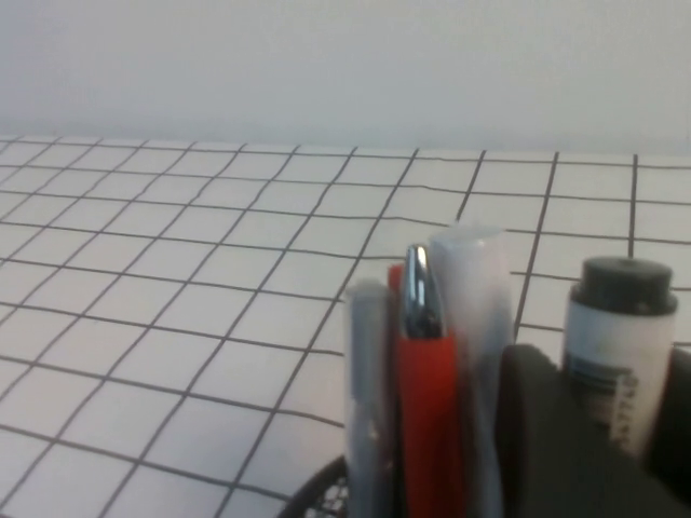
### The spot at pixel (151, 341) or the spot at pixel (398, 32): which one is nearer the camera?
the spot at pixel (151, 341)

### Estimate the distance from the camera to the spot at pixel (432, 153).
18.8 in

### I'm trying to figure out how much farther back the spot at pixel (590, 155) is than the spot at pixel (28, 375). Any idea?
3.1 in

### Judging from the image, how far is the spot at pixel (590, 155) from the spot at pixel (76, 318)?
13.3 in

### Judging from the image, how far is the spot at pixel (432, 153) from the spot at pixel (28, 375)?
11.9 in

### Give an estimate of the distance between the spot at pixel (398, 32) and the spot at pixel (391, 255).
6.5 in

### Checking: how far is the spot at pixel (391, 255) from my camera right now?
14.7 in

